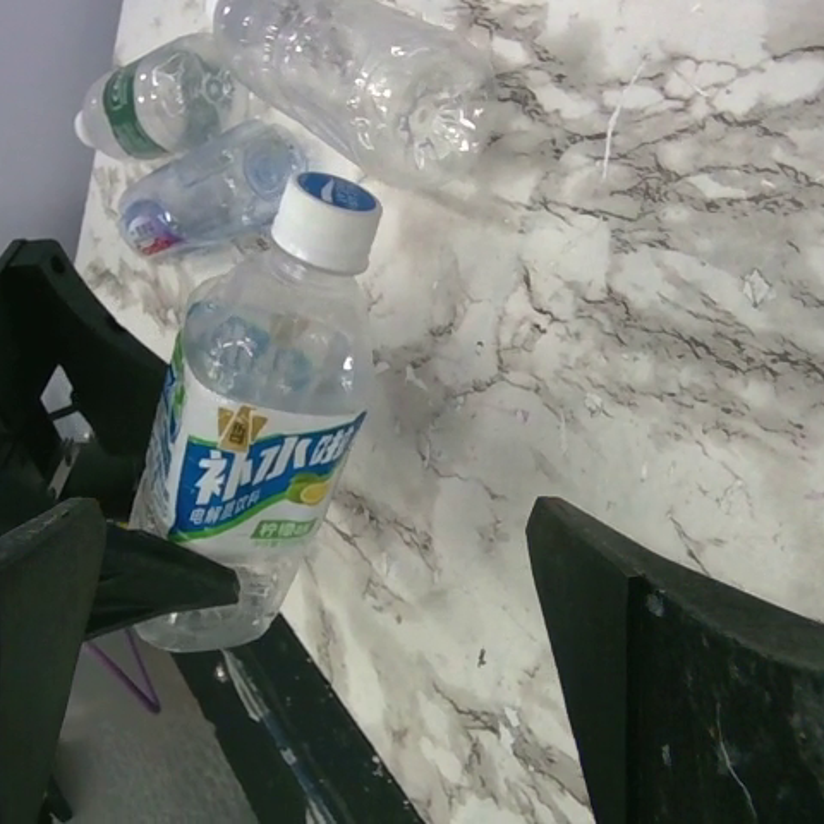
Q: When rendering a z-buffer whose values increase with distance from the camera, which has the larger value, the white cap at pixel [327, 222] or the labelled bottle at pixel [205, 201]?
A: The labelled bottle
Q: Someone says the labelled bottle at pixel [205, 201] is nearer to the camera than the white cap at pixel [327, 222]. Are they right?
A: No
